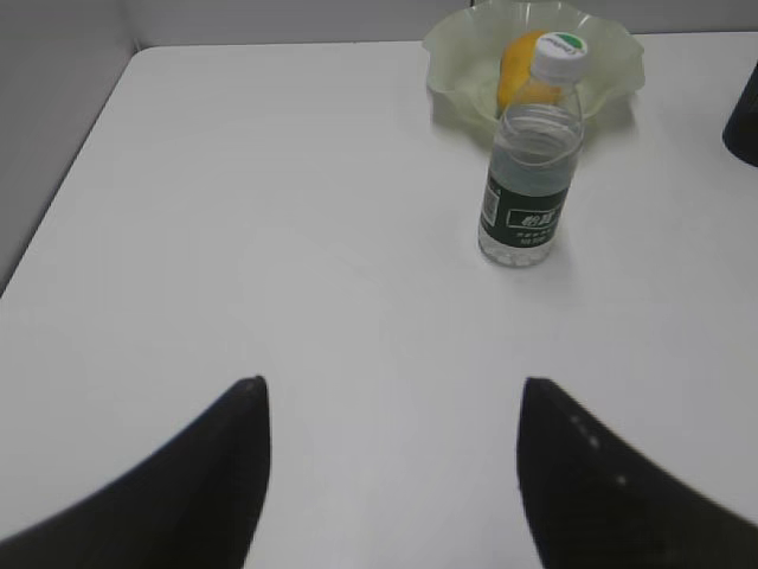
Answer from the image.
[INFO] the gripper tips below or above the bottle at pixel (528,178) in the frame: below
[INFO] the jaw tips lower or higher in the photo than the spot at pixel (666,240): lower
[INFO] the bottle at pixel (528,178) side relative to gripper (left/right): right
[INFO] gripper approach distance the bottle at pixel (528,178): 27.9cm
